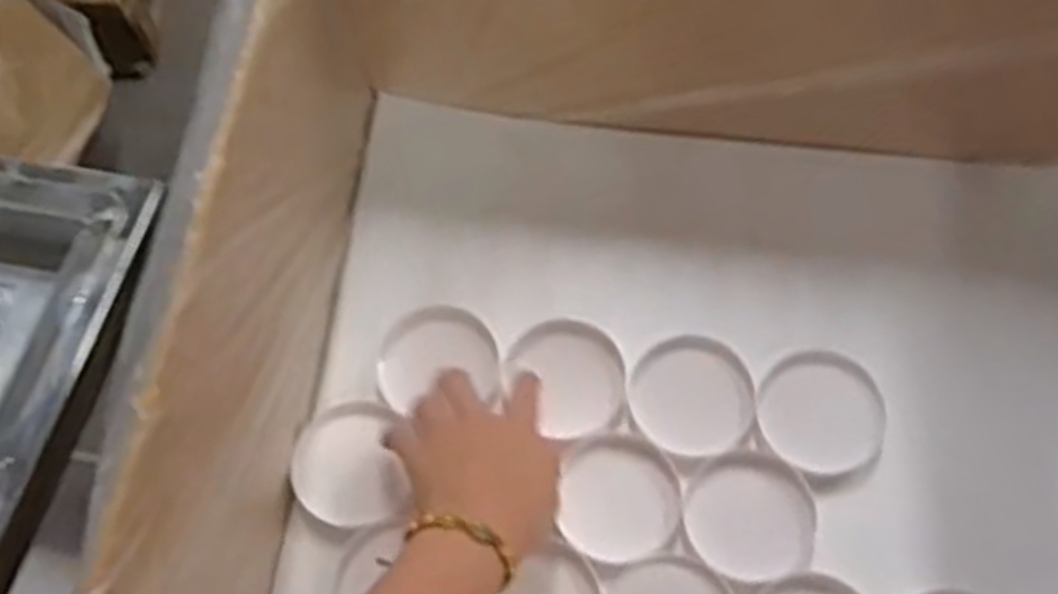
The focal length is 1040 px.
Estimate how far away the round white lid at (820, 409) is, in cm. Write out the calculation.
Edge pixels: (820, 350), (820, 482)
Physical span ≈ 8.1 cm
Span in pixels = 482 − 350 = 132 px
Distance from the camera = focal length × physical span ÷ span in pixels = 1040 × 8.1 ÷ 132 = 63.8 cm
